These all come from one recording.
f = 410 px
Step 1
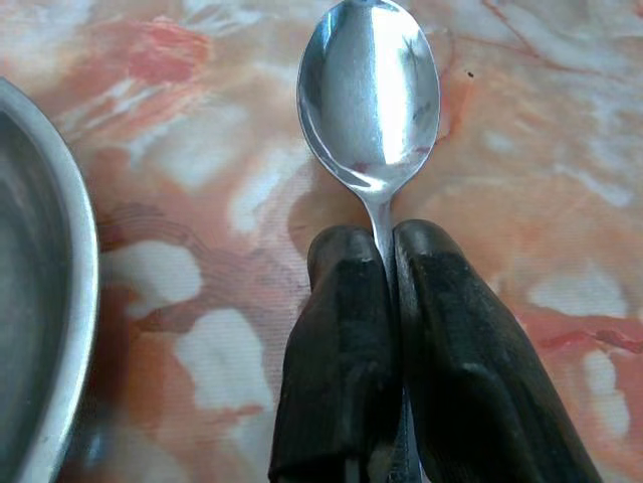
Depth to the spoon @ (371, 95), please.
0.111 meters
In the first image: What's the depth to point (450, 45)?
0.182 meters
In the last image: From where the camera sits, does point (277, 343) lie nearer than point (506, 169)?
yes
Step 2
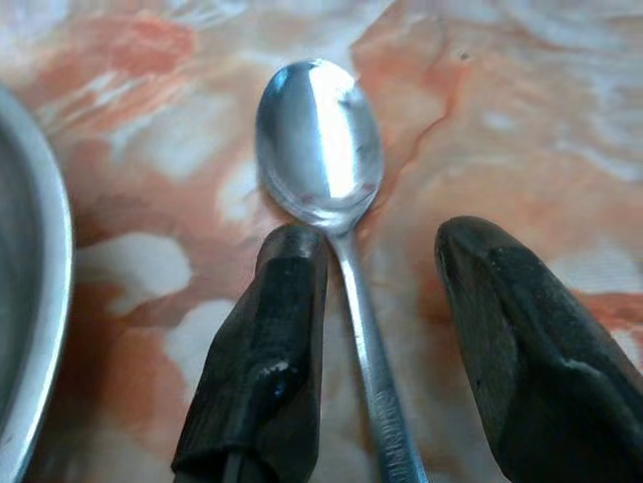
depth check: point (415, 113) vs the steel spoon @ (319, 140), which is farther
point (415, 113)
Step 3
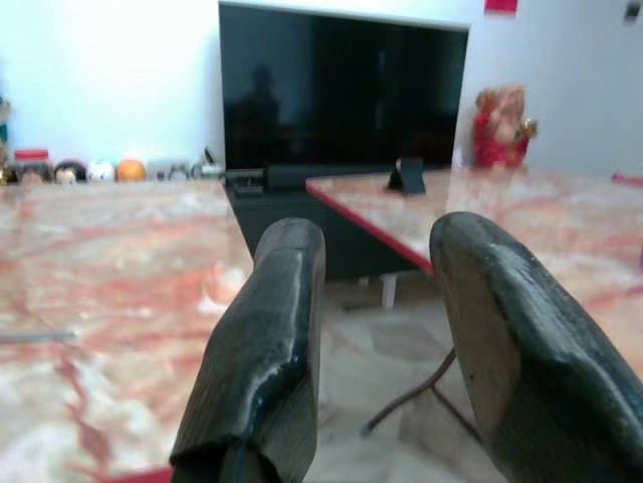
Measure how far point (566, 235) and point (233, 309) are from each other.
0.732 meters
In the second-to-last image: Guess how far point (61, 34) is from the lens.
0.167 meters
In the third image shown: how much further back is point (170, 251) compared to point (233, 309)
0.489 meters
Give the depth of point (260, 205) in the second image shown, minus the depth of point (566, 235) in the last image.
-0.552 meters
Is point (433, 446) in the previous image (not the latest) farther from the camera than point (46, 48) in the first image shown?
no
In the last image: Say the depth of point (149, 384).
0.315 meters
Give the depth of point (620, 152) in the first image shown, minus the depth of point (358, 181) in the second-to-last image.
0.038 meters
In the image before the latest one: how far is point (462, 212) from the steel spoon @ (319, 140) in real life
0.048 meters
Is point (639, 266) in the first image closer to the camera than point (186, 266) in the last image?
yes
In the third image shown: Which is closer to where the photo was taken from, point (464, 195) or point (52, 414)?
point (52, 414)
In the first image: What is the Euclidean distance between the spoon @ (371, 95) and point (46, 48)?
0.135 meters
